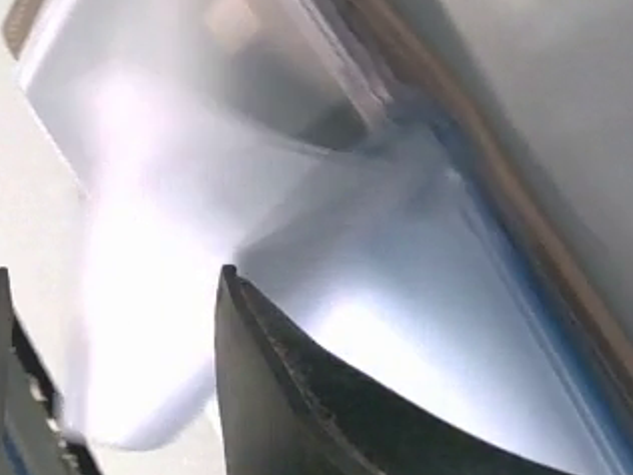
The surface at x=253, y=183 sits 155 mm from the camera.
The surface at x=73, y=427 lies at roughly 294 mm from the camera.
Taking depth into account, the surface at x=327, y=219 and the surface at x=113, y=41 are 57 mm apart.
The distance from the camera to the surface at x=259, y=165 is 152 mm.
From the look of it, the surface at x=329, y=281 is 155 mm from the camera.
Relative to the camera, the surface at x=327, y=219 sits at a depth of 147 mm.
Measured from the camera, the closer of the surface at x=113, y=41 and the surface at x=491, y=143 is the surface at x=491, y=143.
A string stretched from the surface at x=491, y=143 to the surface at x=329, y=281 would measure 38 mm.
